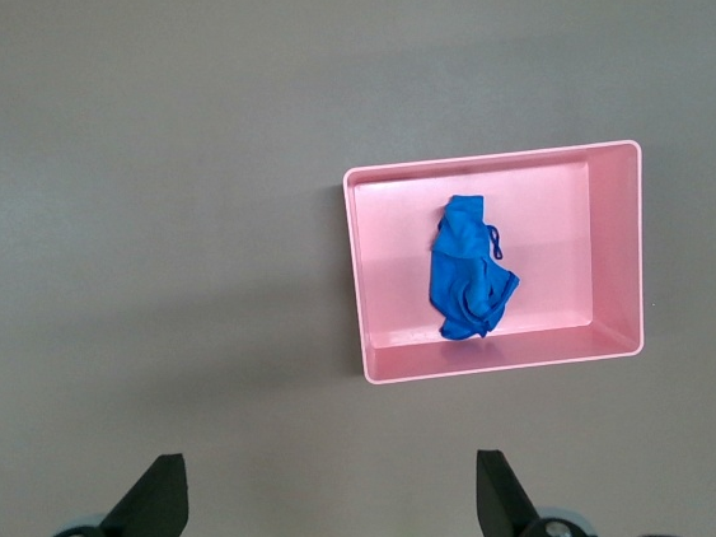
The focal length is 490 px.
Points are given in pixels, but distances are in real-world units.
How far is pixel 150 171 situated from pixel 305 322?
27.0 cm

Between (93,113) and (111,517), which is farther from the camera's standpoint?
(93,113)

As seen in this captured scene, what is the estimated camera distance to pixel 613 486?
0.681m

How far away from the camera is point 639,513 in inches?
27.07

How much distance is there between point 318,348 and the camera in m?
0.648

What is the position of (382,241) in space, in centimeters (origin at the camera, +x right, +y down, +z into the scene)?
(3.1, -3.5, 63.3)

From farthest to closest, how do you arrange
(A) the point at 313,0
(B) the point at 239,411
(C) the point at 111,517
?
(B) the point at 239,411 > (A) the point at 313,0 > (C) the point at 111,517

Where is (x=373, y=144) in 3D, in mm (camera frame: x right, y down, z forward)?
(19, -153, 613)

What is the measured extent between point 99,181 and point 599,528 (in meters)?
0.830

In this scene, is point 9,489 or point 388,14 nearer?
point 388,14

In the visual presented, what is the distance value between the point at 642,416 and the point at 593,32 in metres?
0.509

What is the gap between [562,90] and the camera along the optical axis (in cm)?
60.7

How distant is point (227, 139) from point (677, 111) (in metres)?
0.562

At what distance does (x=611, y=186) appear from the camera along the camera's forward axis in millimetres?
578

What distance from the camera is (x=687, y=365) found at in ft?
2.158

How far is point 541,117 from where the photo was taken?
0.611 meters

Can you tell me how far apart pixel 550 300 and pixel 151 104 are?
0.561 m

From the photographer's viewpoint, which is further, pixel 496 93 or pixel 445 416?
pixel 445 416

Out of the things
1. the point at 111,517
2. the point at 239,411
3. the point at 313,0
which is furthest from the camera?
the point at 239,411

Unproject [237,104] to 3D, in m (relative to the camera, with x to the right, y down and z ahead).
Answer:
(-0.147, -0.199, 0.604)

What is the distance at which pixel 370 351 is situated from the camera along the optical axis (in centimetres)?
61.1

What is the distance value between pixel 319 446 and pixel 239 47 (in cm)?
52.0

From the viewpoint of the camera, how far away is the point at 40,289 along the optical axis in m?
0.632
